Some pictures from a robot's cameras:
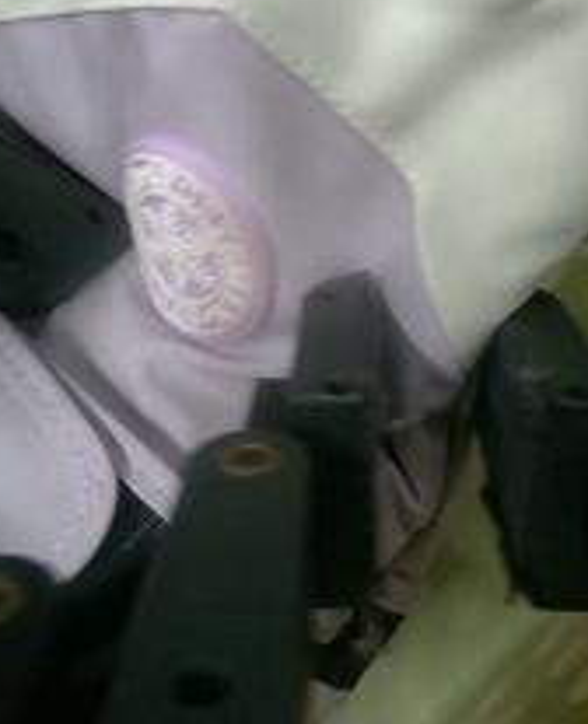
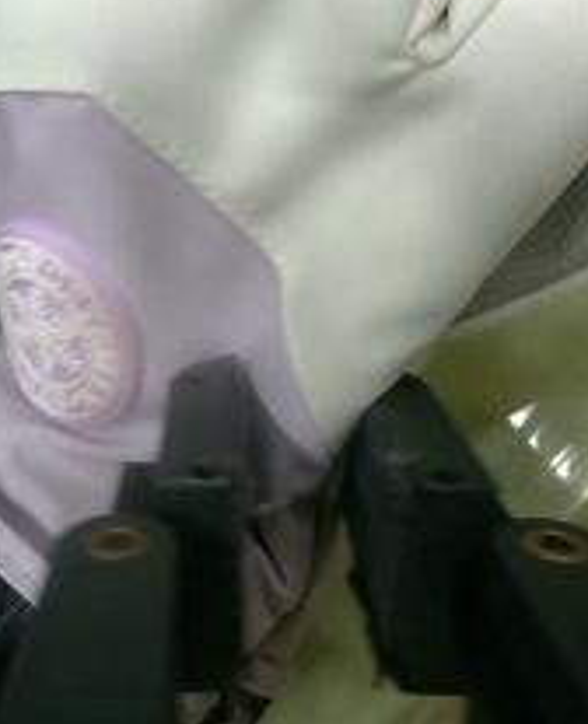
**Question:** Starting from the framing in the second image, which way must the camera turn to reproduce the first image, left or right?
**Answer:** Left

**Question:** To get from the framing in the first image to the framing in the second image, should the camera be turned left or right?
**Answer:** Right

